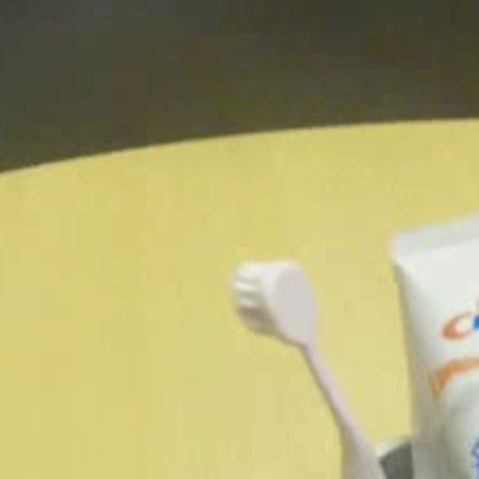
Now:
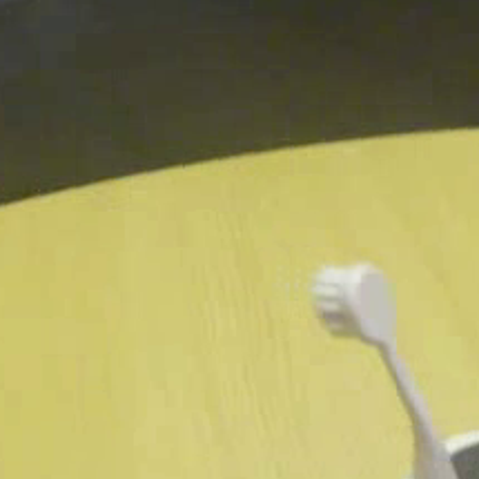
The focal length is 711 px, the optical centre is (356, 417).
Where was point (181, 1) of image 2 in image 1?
out of view
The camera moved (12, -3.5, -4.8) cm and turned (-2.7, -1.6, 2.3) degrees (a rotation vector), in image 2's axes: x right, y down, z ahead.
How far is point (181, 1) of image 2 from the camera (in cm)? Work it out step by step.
In image 1: out of view, so can't triangulate
Estimated depth: about 41.2 cm
